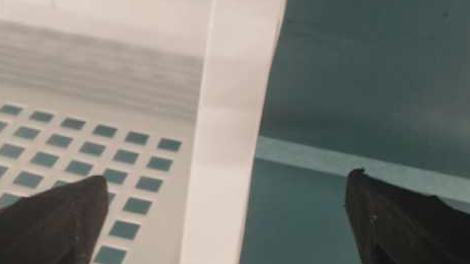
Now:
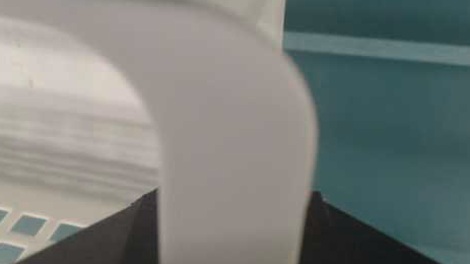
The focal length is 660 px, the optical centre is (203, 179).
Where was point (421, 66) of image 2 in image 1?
[294, 174]
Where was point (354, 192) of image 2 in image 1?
out of view
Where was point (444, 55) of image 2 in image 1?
[322, 163]
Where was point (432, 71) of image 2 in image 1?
[307, 181]
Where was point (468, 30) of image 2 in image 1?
[354, 136]
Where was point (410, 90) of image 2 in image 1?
[279, 202]
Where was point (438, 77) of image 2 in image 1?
[314, 189]
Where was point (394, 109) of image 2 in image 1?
[258, 221]
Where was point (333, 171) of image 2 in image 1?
out of view
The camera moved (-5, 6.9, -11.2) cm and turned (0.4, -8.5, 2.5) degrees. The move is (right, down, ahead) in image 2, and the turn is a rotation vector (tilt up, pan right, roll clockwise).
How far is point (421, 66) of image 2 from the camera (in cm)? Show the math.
Same point in image 1: (294, 174)
Lens distortion: small
Without the rotation = (294, 174) rotated by (-0.4, 8.5, -2.5) degrees = (396, 172)
Shift in y = 172 − 66 = 106 px
Pixels from centre = 172 − 179 = -7 px
Depth = (focal length × move down − pixels from centre × move ahead) ÷ shift = (660 × 6.9 − (-7) × (-11.2)) ÷ 106 = (4554 − 78.4) ÷ 106 = 4475.6 ÷ 106 = 42.2 cm
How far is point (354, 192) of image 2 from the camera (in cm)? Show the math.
Same point in image 1: out of view, so can't triangulate
Estimated depth ≈ 48.7 cm
